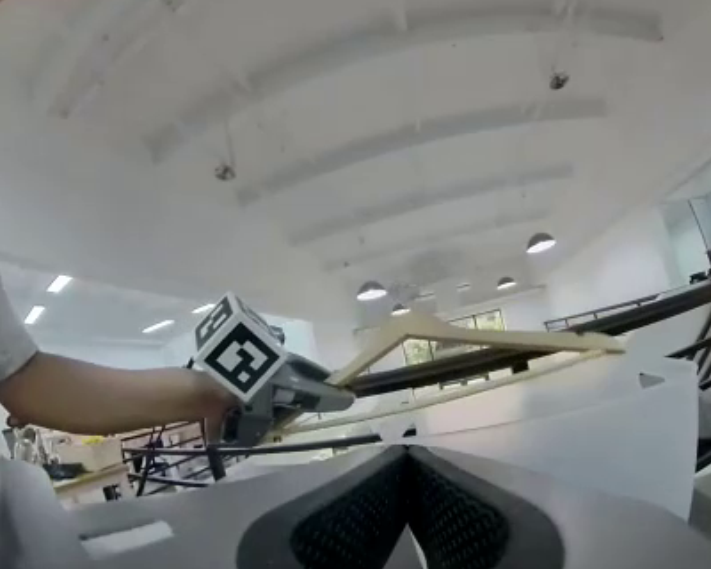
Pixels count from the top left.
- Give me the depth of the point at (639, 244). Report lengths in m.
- The camera is 2.82 metres from the point at (639, 244).
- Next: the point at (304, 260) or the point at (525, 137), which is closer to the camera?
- The point at (525, 137) is closest.
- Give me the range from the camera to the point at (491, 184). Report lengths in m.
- About 4.24 metres.
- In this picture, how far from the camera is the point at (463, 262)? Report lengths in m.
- Estimated at 6.70 metres.
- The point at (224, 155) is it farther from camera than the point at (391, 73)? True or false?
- True.
